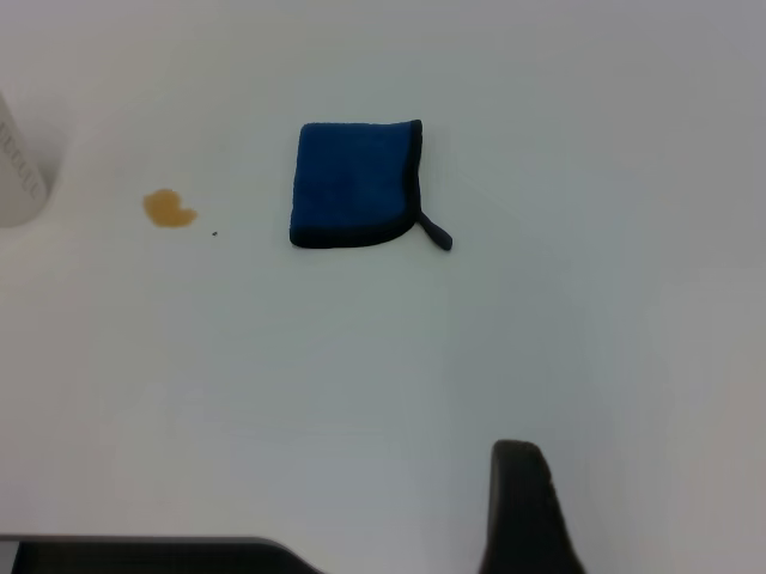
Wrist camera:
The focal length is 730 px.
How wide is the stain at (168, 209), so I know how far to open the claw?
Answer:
Approx. 0.033 m.
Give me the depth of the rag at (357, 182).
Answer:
Approx. 0.602 m.
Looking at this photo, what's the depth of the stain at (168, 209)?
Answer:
Approx. 0.618 m.
